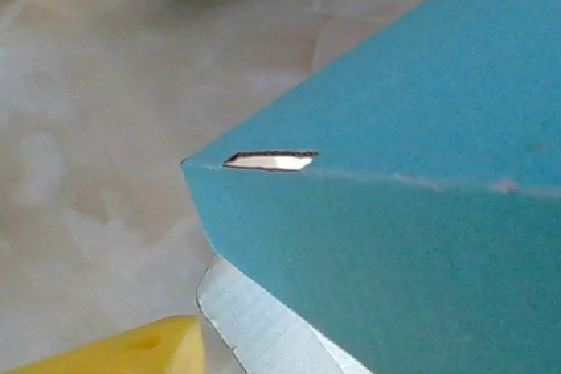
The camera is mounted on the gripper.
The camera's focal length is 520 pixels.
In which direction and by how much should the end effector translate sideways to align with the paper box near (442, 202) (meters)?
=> 0.013 metres to the right
